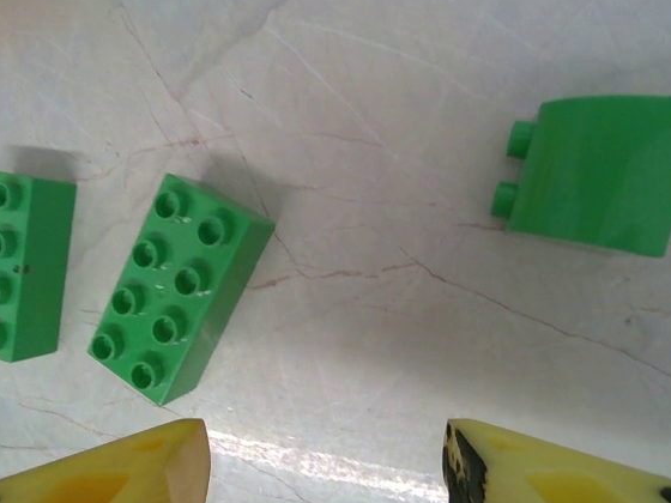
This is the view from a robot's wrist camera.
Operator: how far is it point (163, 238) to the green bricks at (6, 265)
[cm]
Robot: The actual distance between point (163, 238) and the green bricks at (6, 265) is close to 6.2 cm.
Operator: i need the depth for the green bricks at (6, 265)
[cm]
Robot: The distance from the camera to the green bricks at (6, 265) is 15.3 cm.
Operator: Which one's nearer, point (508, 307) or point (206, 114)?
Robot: Of point (508, 307) and point (206, 114), the one in front from the camera's view is point (508, 307).
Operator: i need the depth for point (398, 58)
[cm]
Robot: The distance from the camera to point (398, 58) is 13.9 cm.
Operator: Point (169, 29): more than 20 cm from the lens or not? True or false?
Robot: False.
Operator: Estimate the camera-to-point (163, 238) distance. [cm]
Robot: Looking through the camera, point (163, 238) is about 13.8 cm away.
